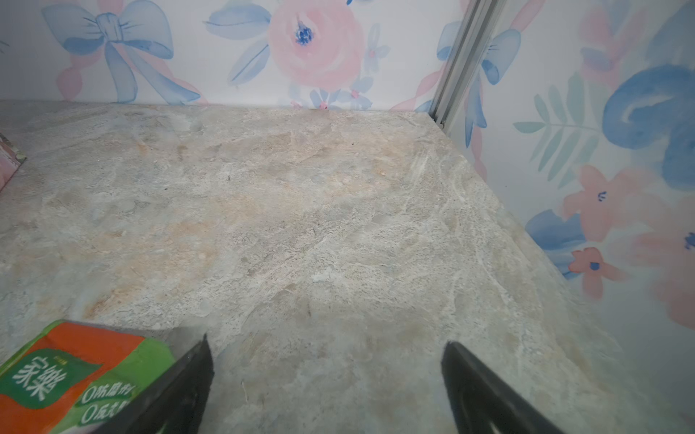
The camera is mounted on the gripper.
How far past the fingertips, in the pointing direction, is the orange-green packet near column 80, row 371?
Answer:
I'd say 2.4 cm.
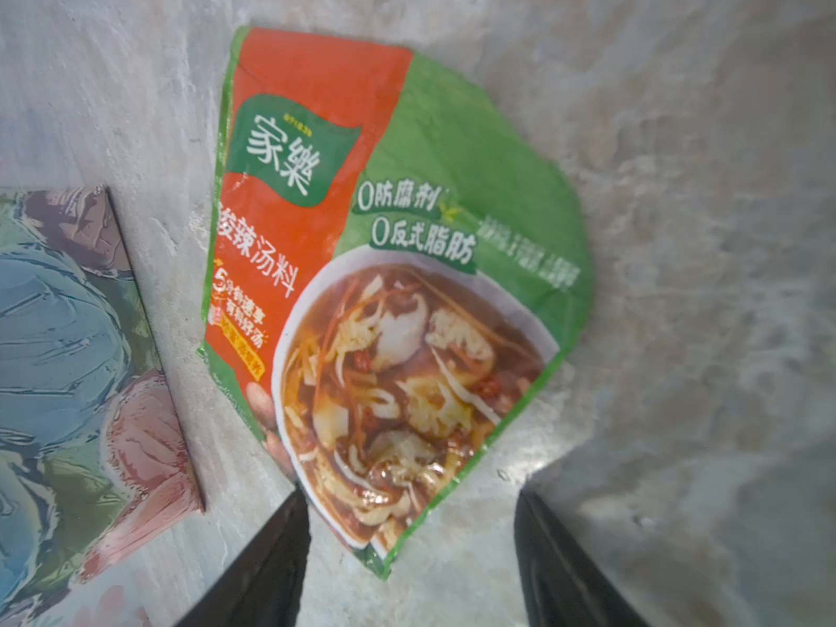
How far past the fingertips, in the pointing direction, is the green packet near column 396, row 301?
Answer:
I'd say 2.1 cm.
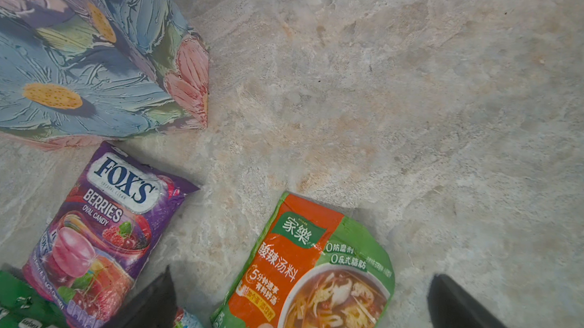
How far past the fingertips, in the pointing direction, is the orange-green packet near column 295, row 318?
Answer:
I'd say 7.4 cm.
